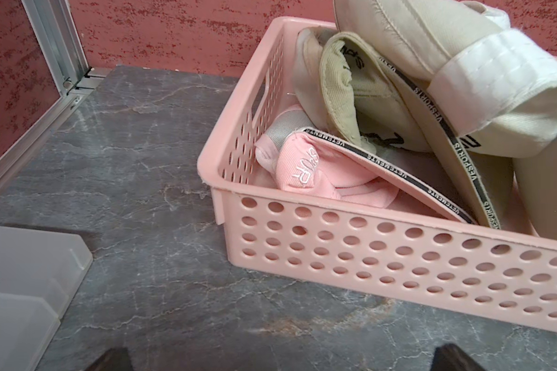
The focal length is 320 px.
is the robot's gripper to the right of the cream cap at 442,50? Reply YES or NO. NO
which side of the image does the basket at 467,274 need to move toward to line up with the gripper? left
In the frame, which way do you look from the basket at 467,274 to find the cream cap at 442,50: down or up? up
